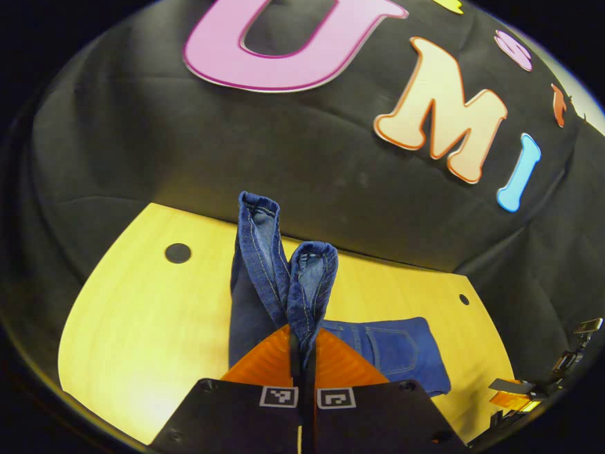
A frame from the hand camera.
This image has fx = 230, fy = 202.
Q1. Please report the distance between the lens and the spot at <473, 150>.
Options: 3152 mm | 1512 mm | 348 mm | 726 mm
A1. 348 mm

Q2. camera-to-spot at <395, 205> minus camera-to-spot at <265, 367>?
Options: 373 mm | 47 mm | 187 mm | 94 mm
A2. 373 mm

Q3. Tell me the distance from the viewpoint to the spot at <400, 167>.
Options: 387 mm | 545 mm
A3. 387 mm

